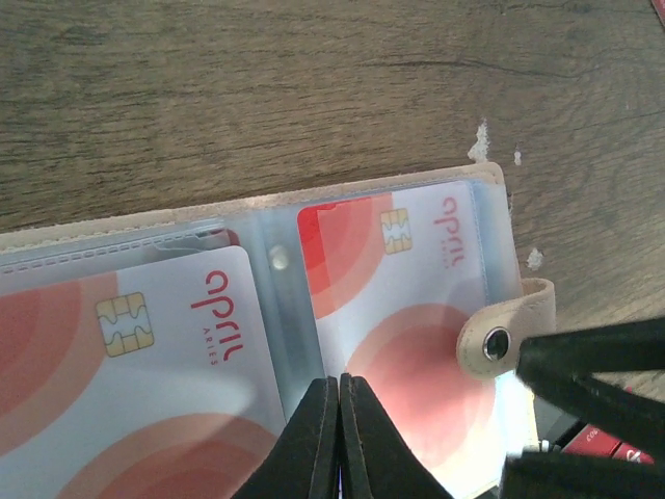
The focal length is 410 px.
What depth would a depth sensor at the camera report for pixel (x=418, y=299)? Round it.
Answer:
approximately 11 cm
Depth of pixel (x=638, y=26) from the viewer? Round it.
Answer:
approximately 17 cm
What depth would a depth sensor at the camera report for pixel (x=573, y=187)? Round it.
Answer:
approximately 15 cm
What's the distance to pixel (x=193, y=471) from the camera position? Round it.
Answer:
approximately 9 cm
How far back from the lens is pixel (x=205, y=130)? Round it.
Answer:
approximately 10 cm
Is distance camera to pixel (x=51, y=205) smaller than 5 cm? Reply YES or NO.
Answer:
NO
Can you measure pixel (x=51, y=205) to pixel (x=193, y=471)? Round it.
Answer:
approximately 6 cm
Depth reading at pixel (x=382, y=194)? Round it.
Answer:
approximately 11 cm
